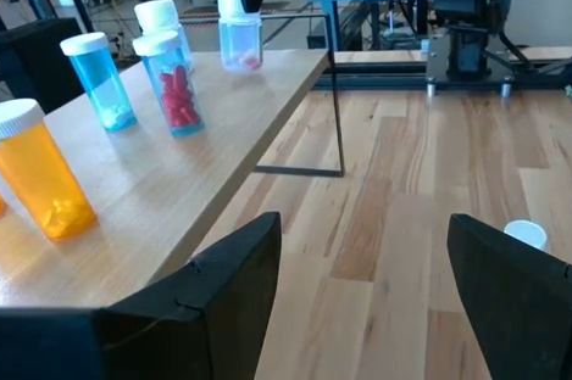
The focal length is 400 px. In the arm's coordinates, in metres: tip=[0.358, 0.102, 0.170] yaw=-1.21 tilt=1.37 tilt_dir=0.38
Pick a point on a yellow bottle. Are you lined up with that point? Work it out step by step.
Yellow bottle: at (5, 128)
Going straight down, the gripper lands: below the image
Offset right in the image ≈ -0.140 m
Offset up in the image ≈ 0.055 m
Image right, in the arm's axes = (cos(yaw), sin(yaw)) = (cos(-1.21), sin(-1.21)) = (0.353, -0.936)
Image up, in the arm's axes = (-sin(yaw), cos(yaw)) = (0.936, 0.353)
Move = offset right * image right + offset up * image up = -0.140 * (0.353, -0.936) + 0.055 * (0.936, 0.353) = (0.002, 0.150) m
New position = tip + move = (0.358, 0.102) + (0.002, 0.150) = (0.360, 0.252) m
Distance to move = sqrt(0.002^2 + 0.150^2) = 0.150 m
Lined up (within 0.02 m)? 0.150 >= 0.02, so no
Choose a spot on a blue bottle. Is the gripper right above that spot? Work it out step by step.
Blue bottle: at (85, 46)
Going straight down, the gripper lands: below the image
Offset right in the image ≈ -0.169 m
Offset up in the image ≈ 0.169 m
Image right, in the arm's axes = (cos(yaw), sin(yaw)) = (cos(-1.21), sin(-1.21)) = (0.353, -0.936)
Image up, in the arm's axes = (-sin(yaw), cos(yaw)) = (0.936, 0.353)
Move = offset right * image right + offset up * image up = -0.169 * (0.353, -0.936) + 0.169 * (0.936, 0.353) = (0.099, 0.218) m
New position = tip + move = (0.358, 0.102) + (0.099, 0.218) = (0.457, 0.320) m
Distance to move = sqrt(0.099^2 + 0.218^2) = 0.239 m
Lined up (within 0.02 m)? 0.239 >= 0.02, so no
